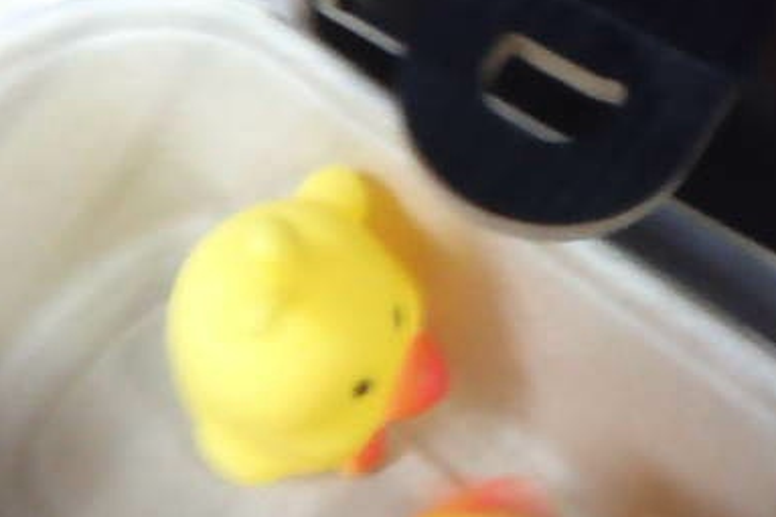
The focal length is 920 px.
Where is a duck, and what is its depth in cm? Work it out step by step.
Position in the image: (302, 349)
Edges: (173, 380), (422, 294)
Size in pixels = √((422 − 173)² + (380 − 294)²) = 263 px
Actual size ≈ 3.8 cm
Depth = focal length × actual size / size in pixels = 920 × 3.8 / 263 = 13.3 cm
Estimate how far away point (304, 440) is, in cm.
13.2
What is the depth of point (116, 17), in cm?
14.6
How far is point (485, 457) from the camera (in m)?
0.160
